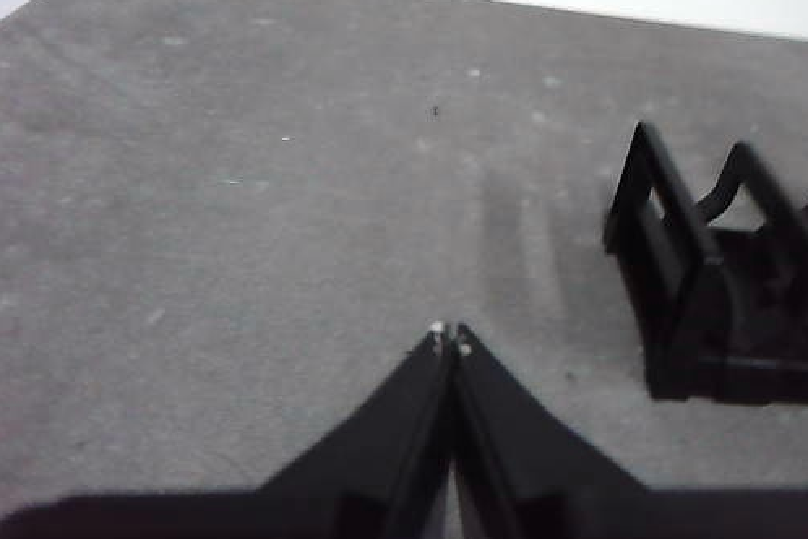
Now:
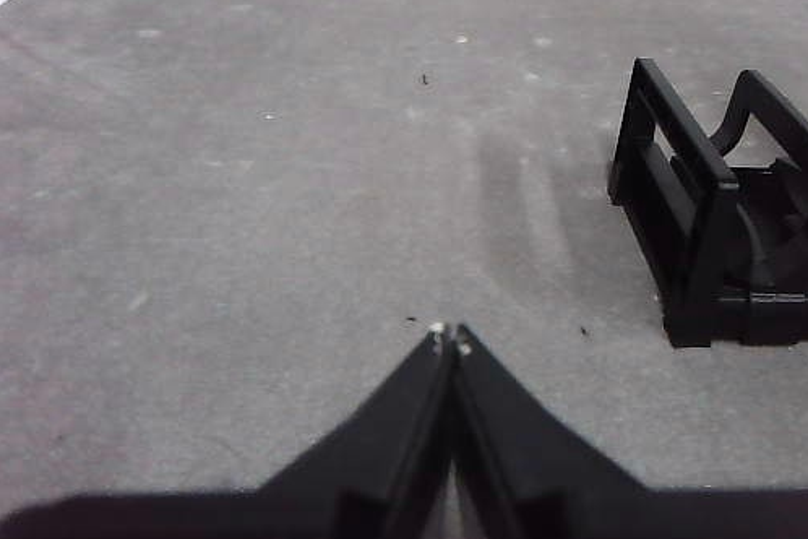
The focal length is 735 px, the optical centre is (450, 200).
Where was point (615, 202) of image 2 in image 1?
[609, 251]
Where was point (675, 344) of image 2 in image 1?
[654, 397]
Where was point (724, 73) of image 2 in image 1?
[723, 129]
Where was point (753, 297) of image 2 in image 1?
[730, 359]
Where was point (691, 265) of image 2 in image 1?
[675, 326]
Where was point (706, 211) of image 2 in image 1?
[691, 279]
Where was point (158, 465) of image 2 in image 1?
[169, 477]
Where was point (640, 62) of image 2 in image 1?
[641, 126]
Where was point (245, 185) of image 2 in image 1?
[261, 207]
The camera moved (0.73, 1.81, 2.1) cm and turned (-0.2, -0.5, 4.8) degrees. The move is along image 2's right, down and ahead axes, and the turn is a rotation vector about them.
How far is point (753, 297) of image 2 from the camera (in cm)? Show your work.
In image 1: (730, 359)
Lens distortion: small
Without the rotation = (730, 359) rotated by (0.2, 0.5, -4.8) degrees = (749, 333)
Disparity in y = 333 − 297 = 36 px
Pixels from centre = 333 − 200 = 133 px
Depth = (focal length × move down − pixels from centre × move ahead) / disparity = (735 × 1.81 − 133 × 2.1) / 36 = (1330.35 − 279.3) / 36 = 1051.05 / 36 = 29.2 cm
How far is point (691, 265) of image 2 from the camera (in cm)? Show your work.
In image 1: (675, 326)
Lens distortion: small
Without the rotation = (675, 326) rotated by (0.2, 0.5, -4.8) degrees = (692, 304)
Disparity in y = 304 − 265 = 39 px
Pixels from centre = 304 − 200 = 104 px
Depth = (focal length × move down − pixels from centre × move ahead) / disparity = (735 × 1.81 − 104 × 2.1) / 39 = (1330.35 − 218.4) / 39 = 1111.95 / 39 = 28.5 cm
